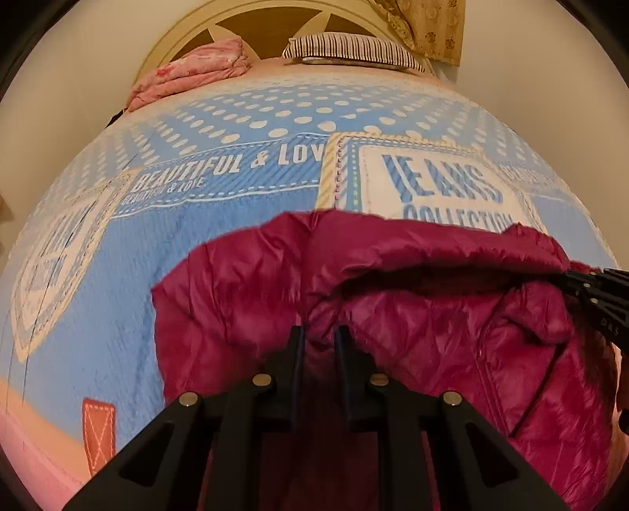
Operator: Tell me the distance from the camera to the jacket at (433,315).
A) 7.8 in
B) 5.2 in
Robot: B) 5.2 in
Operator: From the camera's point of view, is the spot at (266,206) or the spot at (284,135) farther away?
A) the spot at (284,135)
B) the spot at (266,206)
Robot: A) the spot at (284,135)
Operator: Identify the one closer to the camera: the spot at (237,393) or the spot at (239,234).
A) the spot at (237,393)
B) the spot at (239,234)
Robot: A) the spot at (237,393)
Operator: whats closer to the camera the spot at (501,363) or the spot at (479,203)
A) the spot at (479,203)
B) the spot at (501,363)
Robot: B) the spot at (501,363)
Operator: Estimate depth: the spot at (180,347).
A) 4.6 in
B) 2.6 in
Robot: A) 4.6 in
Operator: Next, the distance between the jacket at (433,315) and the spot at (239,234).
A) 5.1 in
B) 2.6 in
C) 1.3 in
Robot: A) 5.1 in
